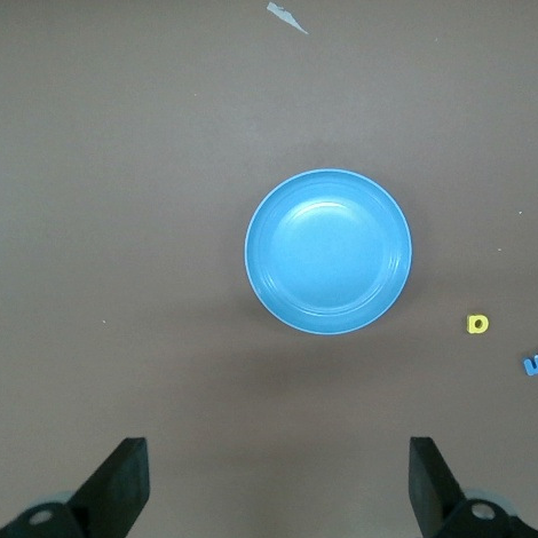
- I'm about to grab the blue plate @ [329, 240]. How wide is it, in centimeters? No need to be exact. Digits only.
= 20
